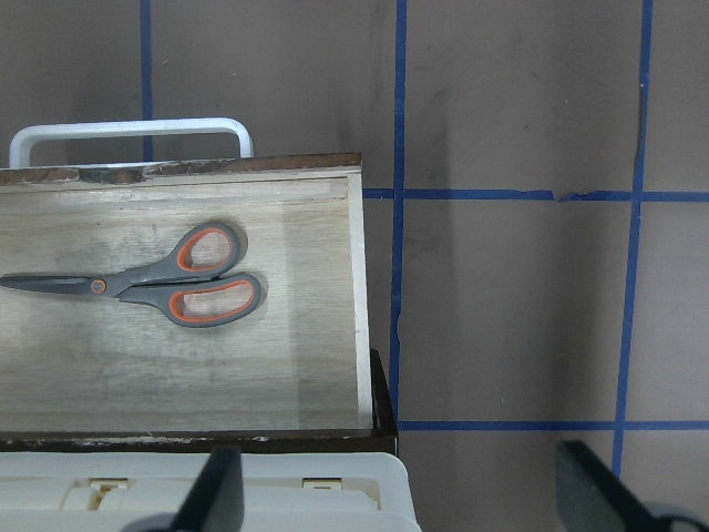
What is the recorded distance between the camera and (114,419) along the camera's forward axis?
1.324ft

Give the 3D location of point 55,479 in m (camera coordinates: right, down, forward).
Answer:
(-0.172, 0.122, 0.287)

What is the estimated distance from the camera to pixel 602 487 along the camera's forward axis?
118mm

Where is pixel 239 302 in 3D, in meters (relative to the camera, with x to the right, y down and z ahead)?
(-0.093, 0.030, 0.393)

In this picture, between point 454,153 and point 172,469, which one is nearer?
point 172,469

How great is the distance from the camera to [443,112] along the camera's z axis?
1.642 ft

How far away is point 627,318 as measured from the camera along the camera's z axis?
528 millimetres

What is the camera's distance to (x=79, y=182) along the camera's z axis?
328 mm

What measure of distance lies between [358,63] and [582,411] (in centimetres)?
42.3

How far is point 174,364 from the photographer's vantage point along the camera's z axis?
39.8 centimetres

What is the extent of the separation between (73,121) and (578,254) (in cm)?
51.5

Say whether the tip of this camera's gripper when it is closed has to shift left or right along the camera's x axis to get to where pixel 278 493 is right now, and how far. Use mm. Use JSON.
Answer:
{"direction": "left", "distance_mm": 55}

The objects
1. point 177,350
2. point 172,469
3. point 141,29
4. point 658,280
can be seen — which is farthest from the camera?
point 658,280

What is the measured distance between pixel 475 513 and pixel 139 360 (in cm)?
38.3

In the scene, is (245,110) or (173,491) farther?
(245,110)

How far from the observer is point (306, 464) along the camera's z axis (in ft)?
0.99

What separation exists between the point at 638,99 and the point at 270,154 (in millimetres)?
366

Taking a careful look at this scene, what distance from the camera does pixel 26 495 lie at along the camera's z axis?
27.4cm

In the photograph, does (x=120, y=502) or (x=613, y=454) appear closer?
(x=120, y=502)

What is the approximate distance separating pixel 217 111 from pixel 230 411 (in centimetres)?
28.2

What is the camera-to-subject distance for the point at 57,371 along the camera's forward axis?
1.302 feet

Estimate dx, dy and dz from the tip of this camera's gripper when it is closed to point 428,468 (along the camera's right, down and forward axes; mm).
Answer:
(60, 157, 381)

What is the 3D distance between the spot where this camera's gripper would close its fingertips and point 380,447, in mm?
166

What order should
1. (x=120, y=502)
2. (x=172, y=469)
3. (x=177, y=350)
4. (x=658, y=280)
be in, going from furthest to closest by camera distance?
(x=658, y=280) → (x=177, y=350) → (x=172, y=469) → (x=120, y=502)

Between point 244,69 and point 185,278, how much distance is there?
22.3 centimetres

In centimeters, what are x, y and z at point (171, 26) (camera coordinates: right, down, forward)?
(-18.0, -22.5, 48.5)

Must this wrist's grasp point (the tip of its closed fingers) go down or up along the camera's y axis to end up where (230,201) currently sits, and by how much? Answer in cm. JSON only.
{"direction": "up", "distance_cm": 10.5}
